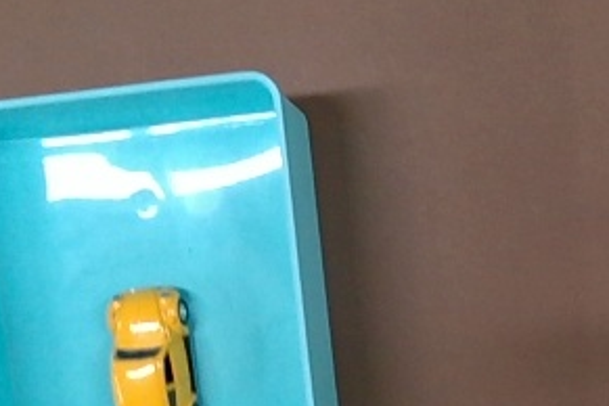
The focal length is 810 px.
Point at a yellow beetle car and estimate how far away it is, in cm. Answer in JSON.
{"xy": [155, 396], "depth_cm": 49.8}
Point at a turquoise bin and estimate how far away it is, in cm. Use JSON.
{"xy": [7, 216], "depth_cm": 52.8}
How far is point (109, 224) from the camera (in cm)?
52.4
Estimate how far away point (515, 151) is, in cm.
49.6
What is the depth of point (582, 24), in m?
0.482
